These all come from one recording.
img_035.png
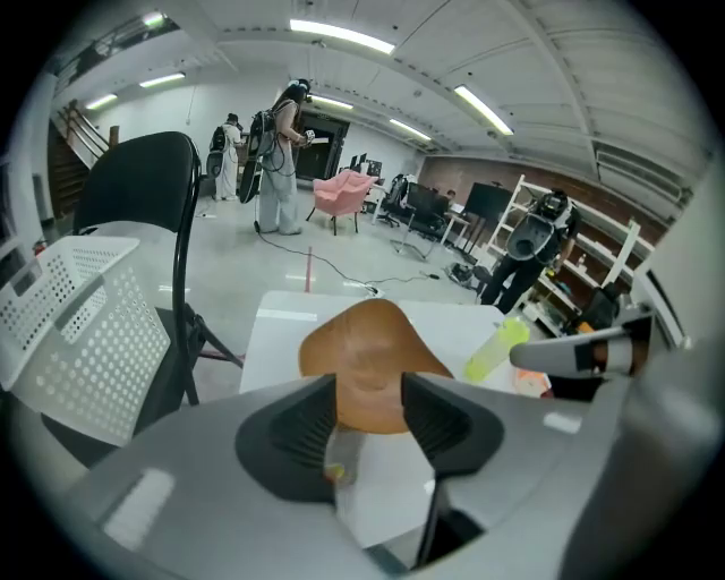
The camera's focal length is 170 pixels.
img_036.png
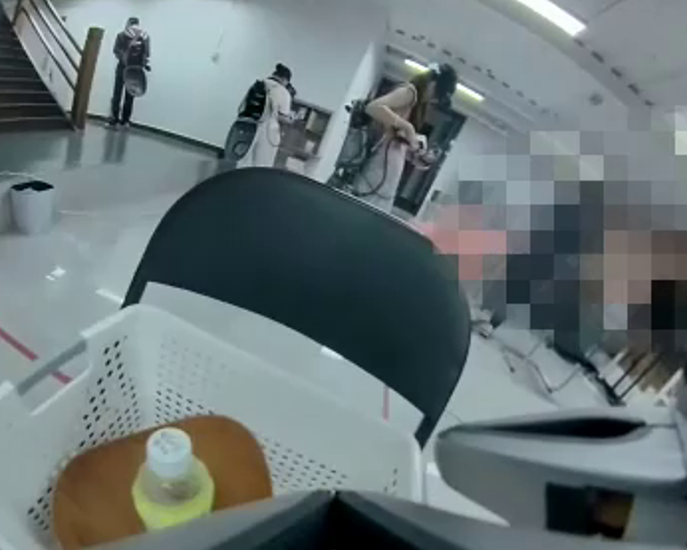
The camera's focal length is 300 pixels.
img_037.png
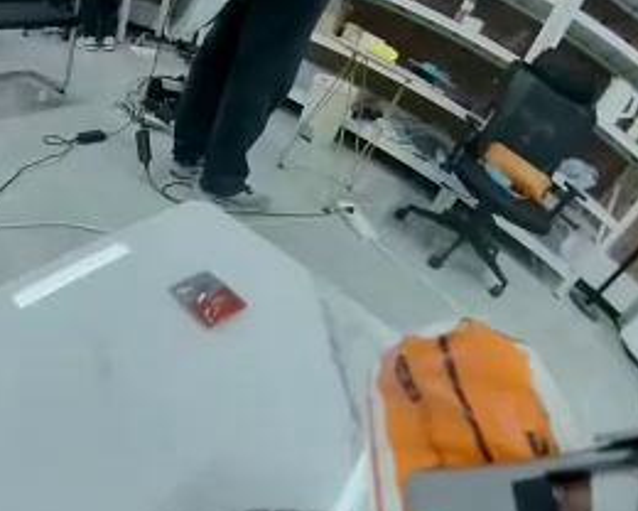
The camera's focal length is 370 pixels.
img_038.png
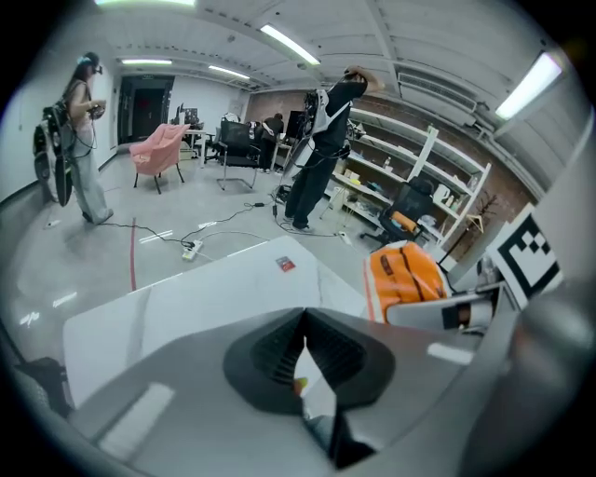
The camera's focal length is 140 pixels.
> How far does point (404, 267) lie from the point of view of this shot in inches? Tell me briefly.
Close to 5.6 in.
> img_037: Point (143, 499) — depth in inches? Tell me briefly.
8.0 in or so.
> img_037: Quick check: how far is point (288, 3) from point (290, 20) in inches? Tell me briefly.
About 1.9 in, straight-line.
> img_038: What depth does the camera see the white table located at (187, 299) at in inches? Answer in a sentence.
That's 12.6 in.
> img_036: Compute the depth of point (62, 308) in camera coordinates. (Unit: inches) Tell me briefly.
Maybe 37.0 in.
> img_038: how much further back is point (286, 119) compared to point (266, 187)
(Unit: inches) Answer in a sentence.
Point (286, 119) is 41.8 in farther back.
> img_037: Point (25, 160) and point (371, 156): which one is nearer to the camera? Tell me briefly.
Point (25, 160).
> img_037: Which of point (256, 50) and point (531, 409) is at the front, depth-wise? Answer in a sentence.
It looks like point (531, 409) is nearer.
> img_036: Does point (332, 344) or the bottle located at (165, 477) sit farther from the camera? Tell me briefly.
Point (332, 344), by depth.
